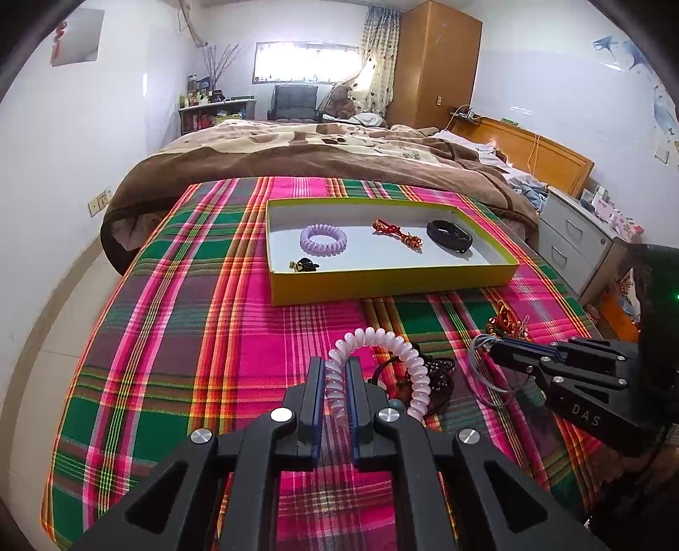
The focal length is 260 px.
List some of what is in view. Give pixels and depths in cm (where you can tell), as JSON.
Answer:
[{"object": "pink coil hair tie", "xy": [374, 360]}, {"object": "plaid cloth", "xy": [191, 297], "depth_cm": 20.4}]

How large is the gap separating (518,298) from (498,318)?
0.286 feet

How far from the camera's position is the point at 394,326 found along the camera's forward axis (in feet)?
0.683

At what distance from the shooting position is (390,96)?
7.111 ft

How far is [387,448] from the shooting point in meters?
0.067

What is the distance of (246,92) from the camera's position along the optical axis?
205.3 cm

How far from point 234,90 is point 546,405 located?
3203mm

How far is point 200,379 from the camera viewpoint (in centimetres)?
15.1

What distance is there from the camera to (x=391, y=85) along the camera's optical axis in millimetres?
2087

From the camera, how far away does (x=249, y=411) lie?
0.143m

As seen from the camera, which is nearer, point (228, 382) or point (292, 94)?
point (228, 382)

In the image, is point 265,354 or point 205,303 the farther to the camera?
point 205,303

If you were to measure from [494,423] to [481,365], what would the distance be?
2.06 inches

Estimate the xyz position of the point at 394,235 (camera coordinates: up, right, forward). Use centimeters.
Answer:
(7.7, 7.2, 31.7)

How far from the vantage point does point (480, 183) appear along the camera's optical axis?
0.866 m

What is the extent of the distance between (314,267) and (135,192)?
749 mm

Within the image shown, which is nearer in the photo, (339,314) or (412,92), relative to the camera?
(339,314)

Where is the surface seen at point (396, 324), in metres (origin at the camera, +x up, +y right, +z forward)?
(-0.023, 0.049, 0.210)
